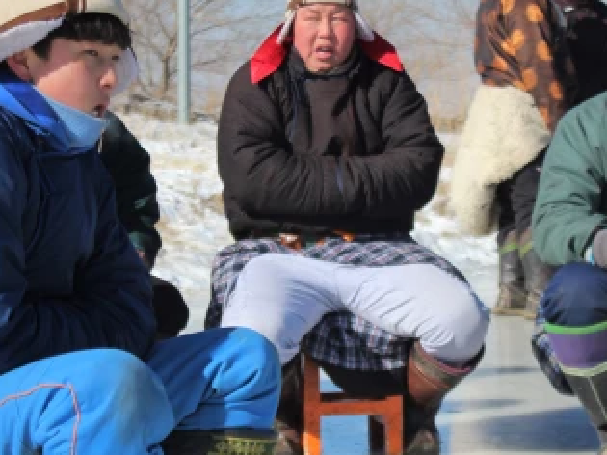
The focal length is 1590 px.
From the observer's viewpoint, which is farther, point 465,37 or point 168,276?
point 465,37

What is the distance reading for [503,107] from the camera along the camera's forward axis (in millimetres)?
7223

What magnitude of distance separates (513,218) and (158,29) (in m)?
14.7

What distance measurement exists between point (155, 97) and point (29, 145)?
17.2 meters

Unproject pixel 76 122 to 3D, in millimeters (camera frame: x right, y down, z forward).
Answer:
(-379, -175, 2647)

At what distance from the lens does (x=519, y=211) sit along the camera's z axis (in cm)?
732

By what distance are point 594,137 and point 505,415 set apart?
3.77 feet

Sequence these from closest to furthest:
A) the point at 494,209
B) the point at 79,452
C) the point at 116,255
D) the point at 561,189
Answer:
the point at 79,452 → the point at 116,255 → the point at 561,189 → the point at 494,209

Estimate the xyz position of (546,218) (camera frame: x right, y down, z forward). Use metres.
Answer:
(0.66, -0.02, 4.32)

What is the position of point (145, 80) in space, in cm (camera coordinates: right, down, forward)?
(-216, -202, 2179)

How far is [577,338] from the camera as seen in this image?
415cm

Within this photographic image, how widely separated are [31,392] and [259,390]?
1.50 feet

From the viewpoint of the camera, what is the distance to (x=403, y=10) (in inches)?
972

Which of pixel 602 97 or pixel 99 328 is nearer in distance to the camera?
pixel 99 328

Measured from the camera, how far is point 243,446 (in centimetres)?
266

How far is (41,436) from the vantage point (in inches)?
92.2

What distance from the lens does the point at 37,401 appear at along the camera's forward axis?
2345 millimetres

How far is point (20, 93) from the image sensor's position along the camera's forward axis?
2605 mm

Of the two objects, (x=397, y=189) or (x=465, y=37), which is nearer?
(x=397, y=189)

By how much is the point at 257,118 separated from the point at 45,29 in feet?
6.46

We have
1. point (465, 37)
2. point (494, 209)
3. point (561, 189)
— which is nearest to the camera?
point (561, 189)

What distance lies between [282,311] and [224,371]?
1.63 meters

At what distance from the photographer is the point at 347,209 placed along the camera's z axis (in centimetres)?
448
